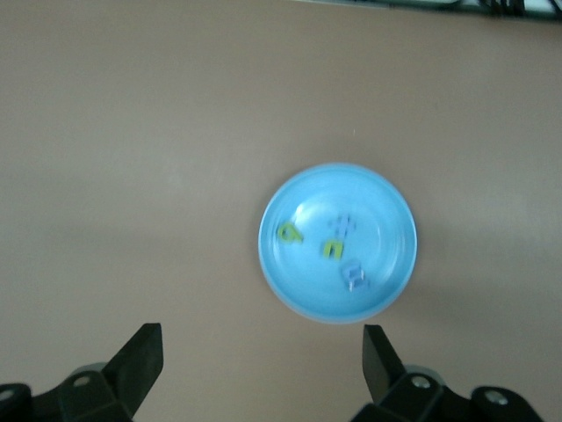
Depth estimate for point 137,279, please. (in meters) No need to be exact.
0.49 m.
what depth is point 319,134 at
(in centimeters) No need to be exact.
46 cm.
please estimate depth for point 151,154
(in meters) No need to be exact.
0.48 m.
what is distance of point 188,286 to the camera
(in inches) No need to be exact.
19 in.
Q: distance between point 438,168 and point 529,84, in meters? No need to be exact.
0.15 m.
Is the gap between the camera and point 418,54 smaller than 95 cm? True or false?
True.
